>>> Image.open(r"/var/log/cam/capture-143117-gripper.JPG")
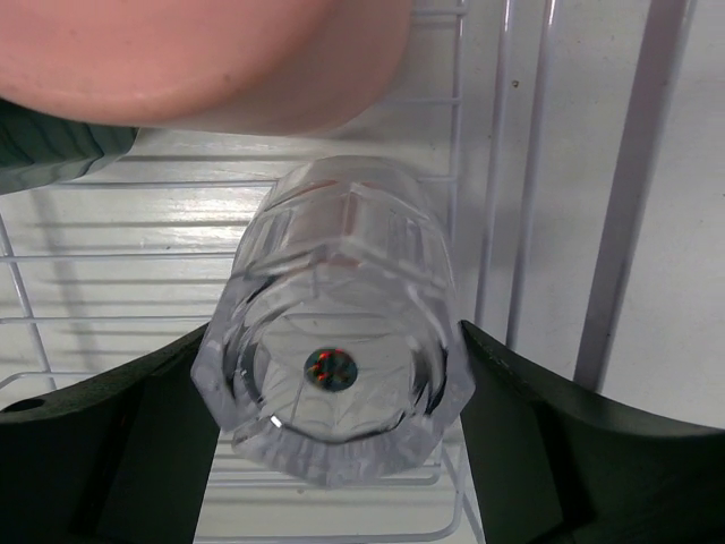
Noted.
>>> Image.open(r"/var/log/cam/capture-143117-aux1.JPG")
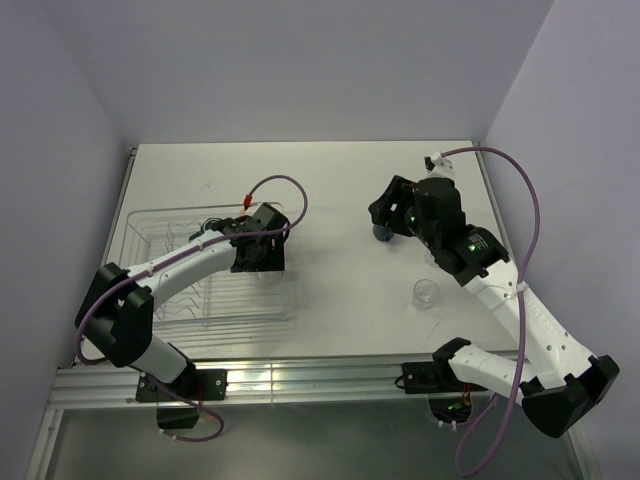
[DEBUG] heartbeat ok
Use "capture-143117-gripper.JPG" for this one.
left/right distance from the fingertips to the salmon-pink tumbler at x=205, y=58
9 mm to the left
